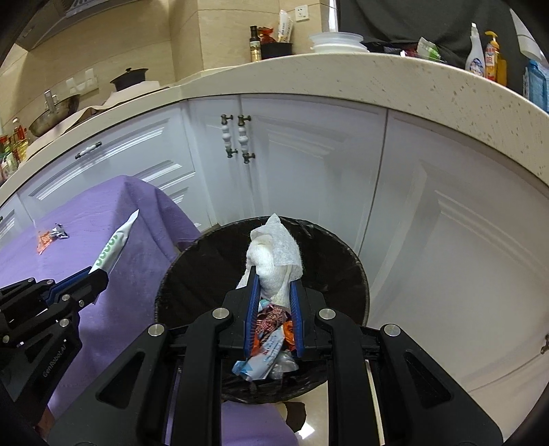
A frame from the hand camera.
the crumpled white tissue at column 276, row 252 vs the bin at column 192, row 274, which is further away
bin
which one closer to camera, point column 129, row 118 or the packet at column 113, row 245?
packet at column 113, row 245
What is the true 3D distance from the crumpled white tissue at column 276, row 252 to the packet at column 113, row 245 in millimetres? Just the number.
138
